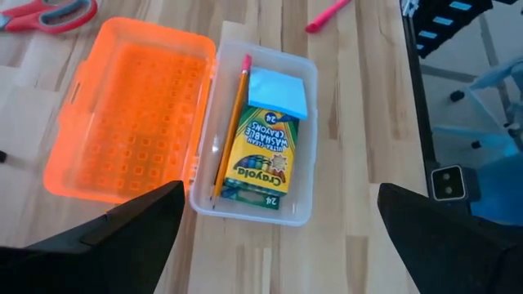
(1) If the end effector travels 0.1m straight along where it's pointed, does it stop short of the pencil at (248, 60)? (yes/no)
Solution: yes
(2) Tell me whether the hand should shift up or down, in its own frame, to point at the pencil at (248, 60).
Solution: The gripper should go up.
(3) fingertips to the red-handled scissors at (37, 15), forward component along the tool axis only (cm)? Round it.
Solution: Around 26cm forward.
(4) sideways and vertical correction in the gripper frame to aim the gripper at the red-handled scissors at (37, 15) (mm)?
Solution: Go 286mm left and 99mm up.
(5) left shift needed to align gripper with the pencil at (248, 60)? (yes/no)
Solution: yes
